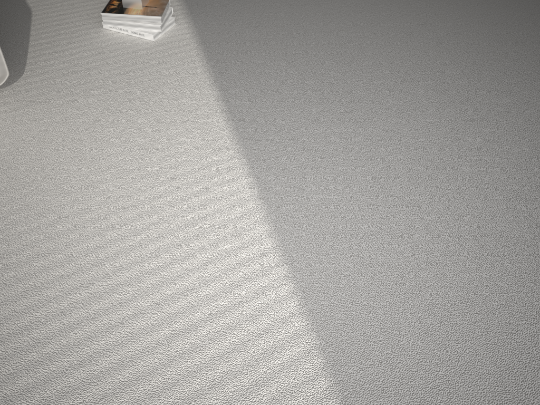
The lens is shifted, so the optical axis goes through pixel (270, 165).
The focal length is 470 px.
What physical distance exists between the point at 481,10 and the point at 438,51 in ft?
1.92

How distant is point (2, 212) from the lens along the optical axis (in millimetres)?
1307

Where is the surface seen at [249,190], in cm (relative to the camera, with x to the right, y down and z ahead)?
(-6, 8, 142)

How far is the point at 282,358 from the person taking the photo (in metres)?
1.04

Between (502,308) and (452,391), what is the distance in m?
0.28

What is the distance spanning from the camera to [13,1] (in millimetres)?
2269

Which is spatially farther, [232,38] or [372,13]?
[372,13]

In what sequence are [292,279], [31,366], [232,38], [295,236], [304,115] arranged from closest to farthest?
[31,366] → [292,279] → [295,236] → [304,115] → [232,38]

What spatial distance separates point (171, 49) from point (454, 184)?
4.16 feet

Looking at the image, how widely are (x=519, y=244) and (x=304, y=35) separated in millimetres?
1303

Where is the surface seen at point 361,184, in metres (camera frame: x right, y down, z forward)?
(0.29, 0.06, 1.46)

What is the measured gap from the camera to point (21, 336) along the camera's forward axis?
1.05 metres

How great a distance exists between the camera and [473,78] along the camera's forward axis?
6.42 ft

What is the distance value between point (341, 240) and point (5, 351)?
0.85 m

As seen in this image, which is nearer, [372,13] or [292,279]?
[292,279]

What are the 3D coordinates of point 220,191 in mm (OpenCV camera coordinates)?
(-149, 78, 1408)

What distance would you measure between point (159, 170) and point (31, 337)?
587 mm

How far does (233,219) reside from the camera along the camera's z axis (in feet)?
4.36

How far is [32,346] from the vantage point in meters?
1.03

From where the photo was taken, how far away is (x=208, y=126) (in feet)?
5.36

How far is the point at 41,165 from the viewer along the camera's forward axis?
4.75 ft

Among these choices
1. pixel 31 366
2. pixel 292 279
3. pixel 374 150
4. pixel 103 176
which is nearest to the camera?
pixel 31 366

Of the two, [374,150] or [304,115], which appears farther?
[304,115]
